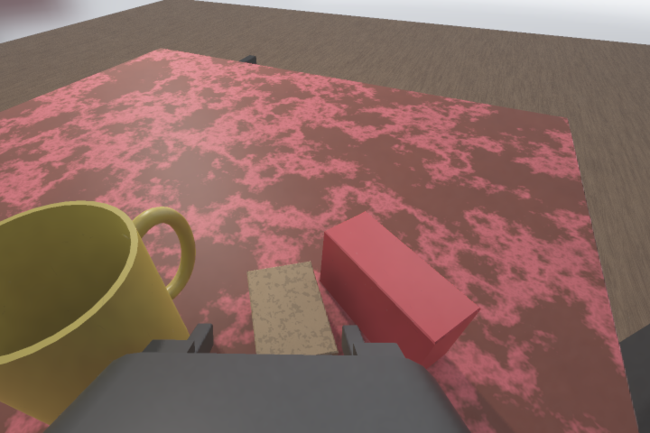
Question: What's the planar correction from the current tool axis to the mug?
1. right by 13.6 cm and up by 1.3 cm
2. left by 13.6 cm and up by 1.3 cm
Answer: 2. left by 13.6 cm and up by 1.3 cm

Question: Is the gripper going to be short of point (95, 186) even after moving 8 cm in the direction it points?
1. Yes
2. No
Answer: 1. Yes

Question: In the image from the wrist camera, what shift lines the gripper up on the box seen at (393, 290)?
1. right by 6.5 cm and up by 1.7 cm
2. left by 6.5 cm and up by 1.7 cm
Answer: 1. right by 6.5 cm and up by 1.7 cm

